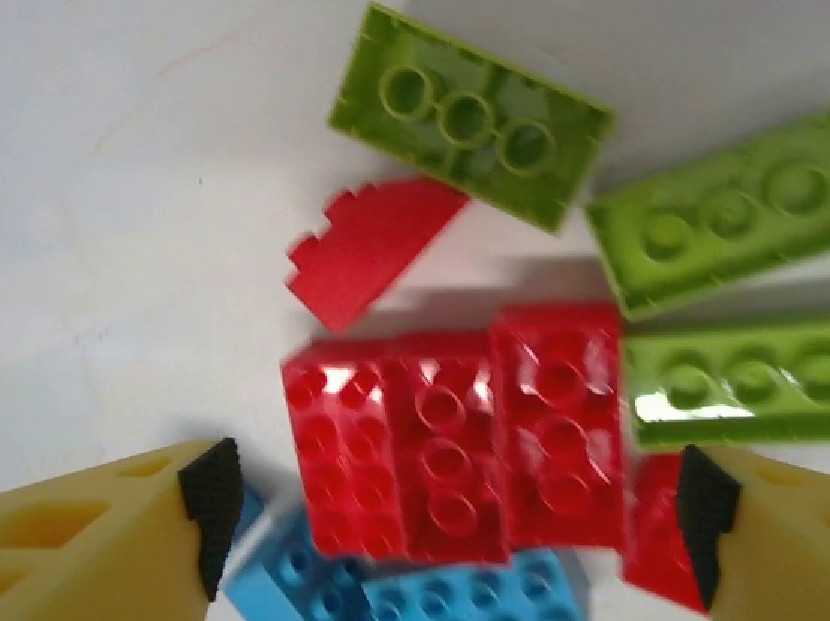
If the photo is rotated 90 degrees clockwise, which ends up farther left: the lime green lego at pixel (487, 127) or the lime green brick at pixel (820, 377)?

the lime green brick

If the lime green brick at pixel (820, 377) should be pushed toward the lime green lego at pixel (487, 127), do the fingers go on its right or left side in the camera image?

right

If columns are counted from the image's right edge, is the lime green lego at pixel (487, 127)'s column number minus the lime green brick at pixel (820, 377)'s negative or positive?

positive

